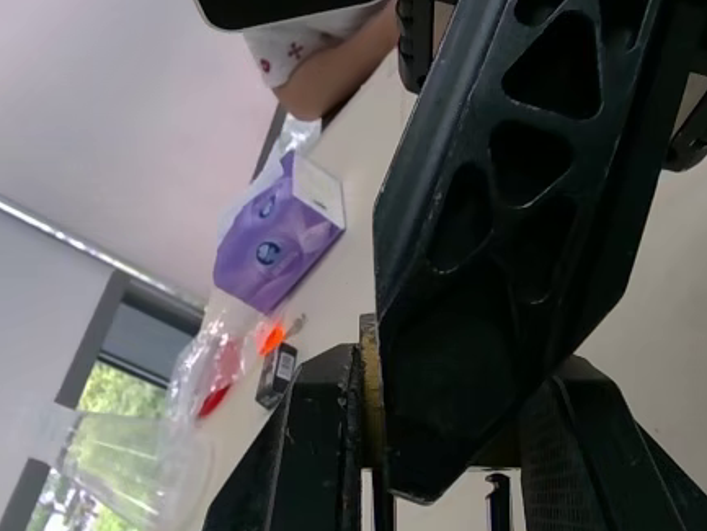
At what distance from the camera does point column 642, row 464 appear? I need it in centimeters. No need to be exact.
6 cm
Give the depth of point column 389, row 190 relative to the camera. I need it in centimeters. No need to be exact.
8 cm
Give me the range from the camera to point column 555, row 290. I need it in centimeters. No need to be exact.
7 cm
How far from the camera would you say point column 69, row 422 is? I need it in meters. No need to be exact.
0.62 m
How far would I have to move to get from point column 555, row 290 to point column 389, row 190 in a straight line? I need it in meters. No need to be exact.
0.02 m
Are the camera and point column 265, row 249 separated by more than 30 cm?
Yes
